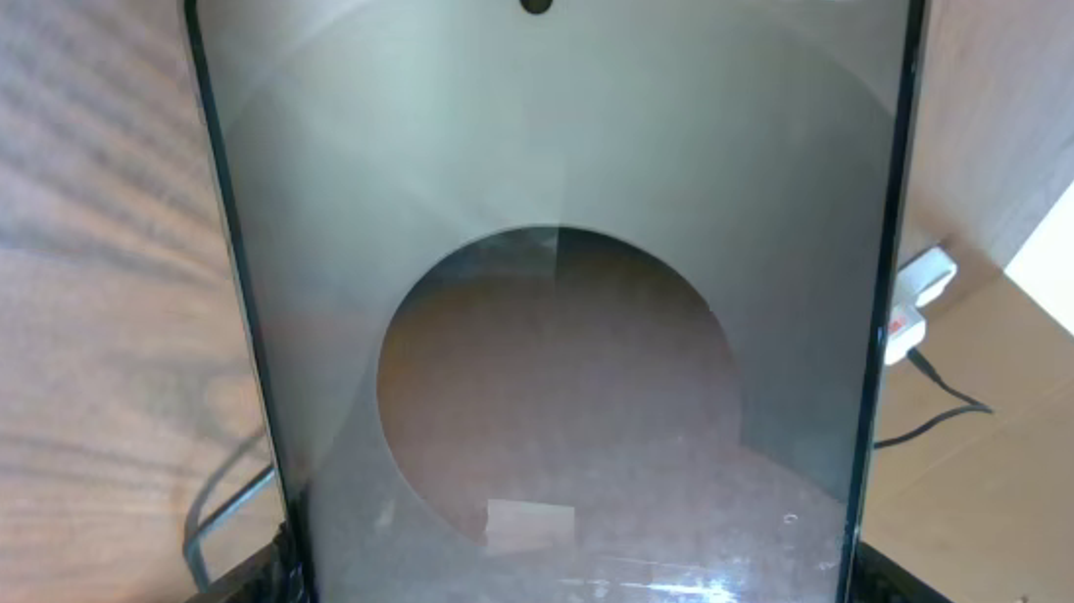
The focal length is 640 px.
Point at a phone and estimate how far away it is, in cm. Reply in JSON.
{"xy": [559, 190], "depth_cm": 7.3}
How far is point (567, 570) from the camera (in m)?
0.09
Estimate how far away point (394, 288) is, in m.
0.08
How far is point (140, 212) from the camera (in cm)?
14.3
